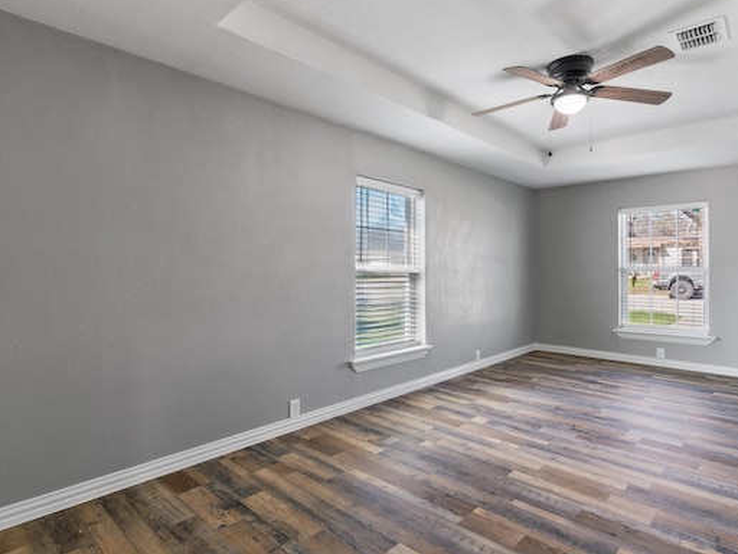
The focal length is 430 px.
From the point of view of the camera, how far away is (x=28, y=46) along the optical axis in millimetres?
2226

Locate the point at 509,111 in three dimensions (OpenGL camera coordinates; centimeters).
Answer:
(126, 147, -382)

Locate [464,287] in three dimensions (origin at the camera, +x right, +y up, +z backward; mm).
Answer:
(1133, -130, -4985)

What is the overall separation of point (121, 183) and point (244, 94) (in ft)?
3.41

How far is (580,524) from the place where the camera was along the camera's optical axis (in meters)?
1.97

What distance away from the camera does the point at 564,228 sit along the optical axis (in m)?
6.07

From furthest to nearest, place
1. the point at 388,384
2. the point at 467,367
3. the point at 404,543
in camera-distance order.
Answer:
1. the point at 467,367
2. the point at 388,384
3. the point at 404,543

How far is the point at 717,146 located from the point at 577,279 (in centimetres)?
237

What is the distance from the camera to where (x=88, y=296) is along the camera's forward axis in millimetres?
2366

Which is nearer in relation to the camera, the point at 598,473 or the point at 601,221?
the point at 598,473

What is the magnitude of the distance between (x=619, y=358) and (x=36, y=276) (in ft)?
20.0

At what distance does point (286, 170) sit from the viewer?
3.25 metres

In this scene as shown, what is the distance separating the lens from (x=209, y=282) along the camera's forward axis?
112 inches

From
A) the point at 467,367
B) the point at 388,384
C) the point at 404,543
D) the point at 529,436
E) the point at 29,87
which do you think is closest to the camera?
the point at 404,543

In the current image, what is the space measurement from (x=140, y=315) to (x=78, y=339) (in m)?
0.32

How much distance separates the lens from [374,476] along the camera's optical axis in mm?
2503

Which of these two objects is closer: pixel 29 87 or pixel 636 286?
pixel 29 87

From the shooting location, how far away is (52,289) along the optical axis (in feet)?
7.43

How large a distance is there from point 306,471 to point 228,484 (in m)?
0.44

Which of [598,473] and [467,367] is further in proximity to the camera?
[467,367]

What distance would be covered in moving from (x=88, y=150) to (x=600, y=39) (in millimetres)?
3020

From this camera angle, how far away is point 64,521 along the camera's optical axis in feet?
7.00

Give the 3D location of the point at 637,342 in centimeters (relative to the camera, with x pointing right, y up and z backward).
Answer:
(351, -86, -540)
